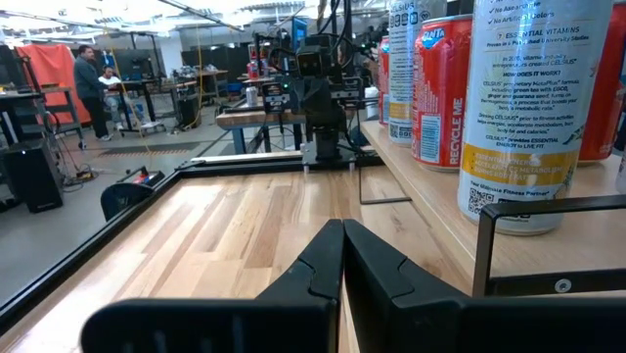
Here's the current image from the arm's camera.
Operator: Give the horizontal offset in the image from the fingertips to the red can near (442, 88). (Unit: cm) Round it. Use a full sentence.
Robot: Centering the tool tip on the red can near (442, 88) calls for a sideways translation of 9 centimeters to the right.
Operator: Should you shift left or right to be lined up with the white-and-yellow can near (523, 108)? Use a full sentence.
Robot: To reach the white-and-yellow can near (523, 108), the hand has to go right.
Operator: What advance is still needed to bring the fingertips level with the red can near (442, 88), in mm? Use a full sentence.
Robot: The forward offset of the red can near (442, 88) from the gripper's fingertips along the approach axis is 160 millimeters.
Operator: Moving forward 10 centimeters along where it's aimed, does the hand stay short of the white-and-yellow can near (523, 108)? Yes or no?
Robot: no
